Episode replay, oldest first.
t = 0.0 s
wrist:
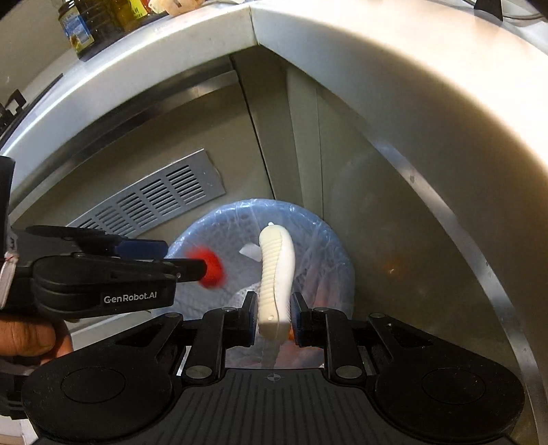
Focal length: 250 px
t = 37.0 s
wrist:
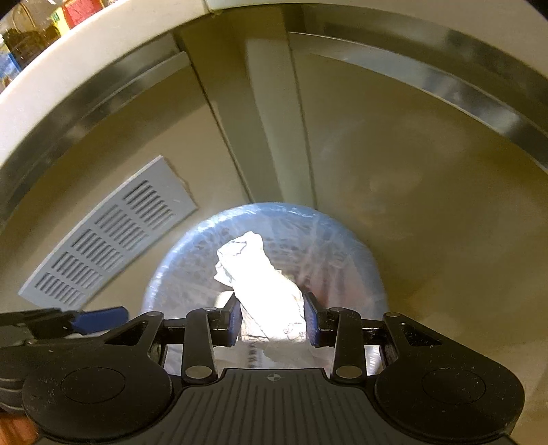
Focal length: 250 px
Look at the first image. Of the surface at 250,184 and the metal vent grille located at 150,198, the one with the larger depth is the surface at 250,184.
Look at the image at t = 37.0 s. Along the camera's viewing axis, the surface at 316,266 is 303 millimetres out.
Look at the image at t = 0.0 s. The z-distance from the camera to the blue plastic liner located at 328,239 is 295 millimetres.
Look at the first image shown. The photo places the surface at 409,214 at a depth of 127 millimetres.
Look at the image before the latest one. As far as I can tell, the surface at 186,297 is 338 millimetres from the camera.
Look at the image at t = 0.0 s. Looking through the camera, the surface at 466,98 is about 42 millimetres away.
